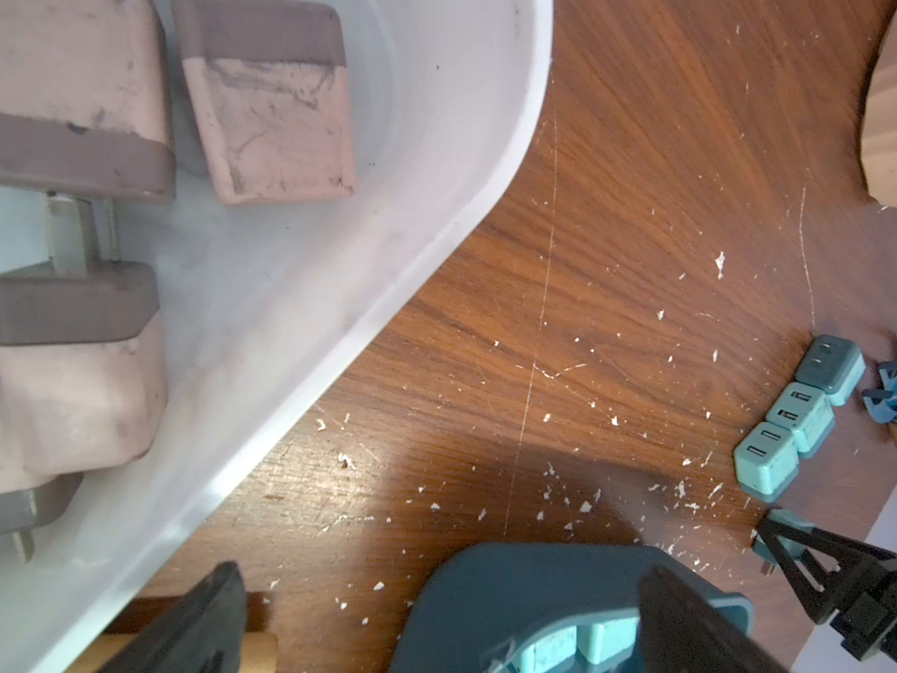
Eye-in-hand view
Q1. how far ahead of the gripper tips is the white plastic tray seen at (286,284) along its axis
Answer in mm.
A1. 69mm

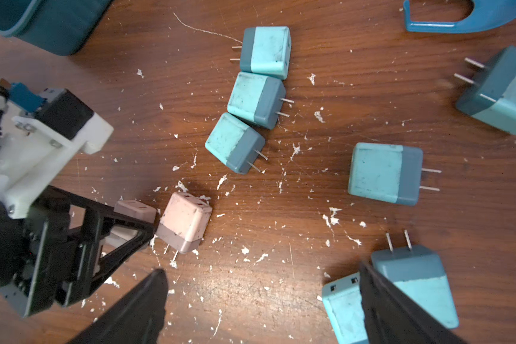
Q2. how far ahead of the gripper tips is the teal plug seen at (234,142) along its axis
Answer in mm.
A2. 118mm

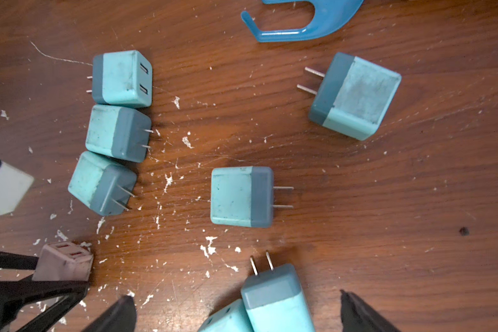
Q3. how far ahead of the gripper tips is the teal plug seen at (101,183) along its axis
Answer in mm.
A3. 105mm

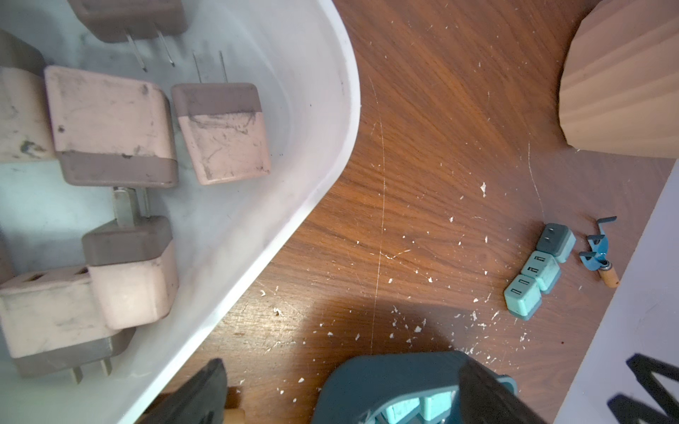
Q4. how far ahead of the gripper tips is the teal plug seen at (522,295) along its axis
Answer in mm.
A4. 181mm

